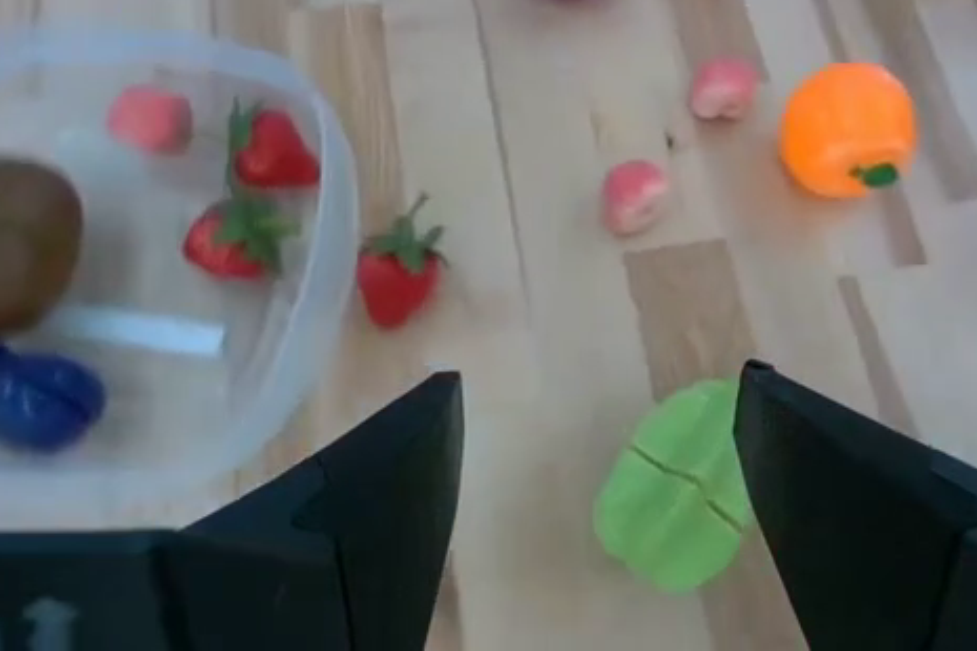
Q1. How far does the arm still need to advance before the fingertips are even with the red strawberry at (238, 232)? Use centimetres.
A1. about 14.4cm

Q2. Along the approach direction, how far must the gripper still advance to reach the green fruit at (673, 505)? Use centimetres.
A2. about 8.8cm

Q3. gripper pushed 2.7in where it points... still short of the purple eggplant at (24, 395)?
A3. yes

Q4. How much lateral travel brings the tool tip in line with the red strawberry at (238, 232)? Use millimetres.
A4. left by 119mm

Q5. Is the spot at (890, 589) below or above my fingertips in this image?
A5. below

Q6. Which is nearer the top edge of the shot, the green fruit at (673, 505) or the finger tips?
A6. the finger tips

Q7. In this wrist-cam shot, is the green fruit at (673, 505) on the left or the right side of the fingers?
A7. right

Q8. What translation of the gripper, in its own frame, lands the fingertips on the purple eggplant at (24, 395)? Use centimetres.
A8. left by 17.9cm, then down by 5.7cm, then forward by 10.0cm

